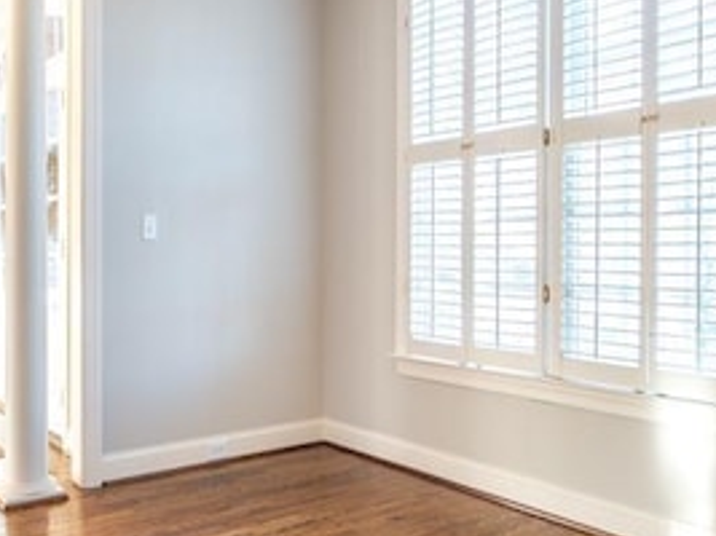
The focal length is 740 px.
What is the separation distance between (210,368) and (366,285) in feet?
3.07

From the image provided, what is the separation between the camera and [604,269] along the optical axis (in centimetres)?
293

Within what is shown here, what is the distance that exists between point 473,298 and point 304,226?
115cm

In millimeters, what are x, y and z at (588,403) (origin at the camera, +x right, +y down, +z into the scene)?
(866, 522, 3009)

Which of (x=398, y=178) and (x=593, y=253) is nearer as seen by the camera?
(x=593, y=253)

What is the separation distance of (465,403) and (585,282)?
841mm

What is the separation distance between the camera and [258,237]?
12.8 ft

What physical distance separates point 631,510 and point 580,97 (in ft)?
5.15

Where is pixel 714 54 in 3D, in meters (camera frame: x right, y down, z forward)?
(1.17, -0.72, 2.64)

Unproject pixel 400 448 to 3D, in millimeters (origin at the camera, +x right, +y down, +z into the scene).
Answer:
(187, 907, 3777)

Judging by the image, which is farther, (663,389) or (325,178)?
(325,178)

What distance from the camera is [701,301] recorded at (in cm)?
268

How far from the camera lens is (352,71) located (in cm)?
401

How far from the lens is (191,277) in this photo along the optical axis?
3.63 metres

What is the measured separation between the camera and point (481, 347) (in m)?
3.39

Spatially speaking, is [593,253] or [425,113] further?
[425,113]

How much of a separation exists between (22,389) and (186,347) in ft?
2.76

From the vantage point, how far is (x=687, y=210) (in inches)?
107

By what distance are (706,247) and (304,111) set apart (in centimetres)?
220

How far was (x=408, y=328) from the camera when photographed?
3746 millimetres

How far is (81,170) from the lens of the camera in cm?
323
